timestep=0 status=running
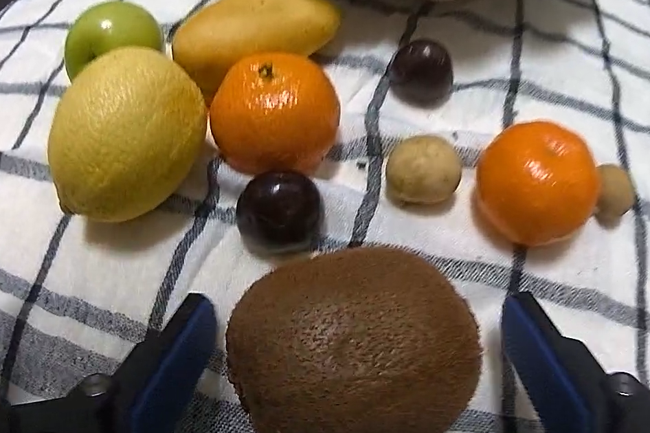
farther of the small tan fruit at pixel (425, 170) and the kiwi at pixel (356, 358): The small tan fruit
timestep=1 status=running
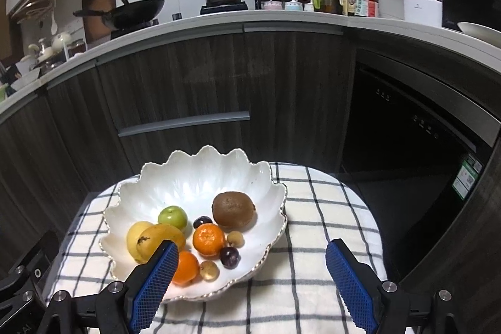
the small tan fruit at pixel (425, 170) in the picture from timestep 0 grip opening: 2.7 cm
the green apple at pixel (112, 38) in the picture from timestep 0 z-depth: 14.3 cm
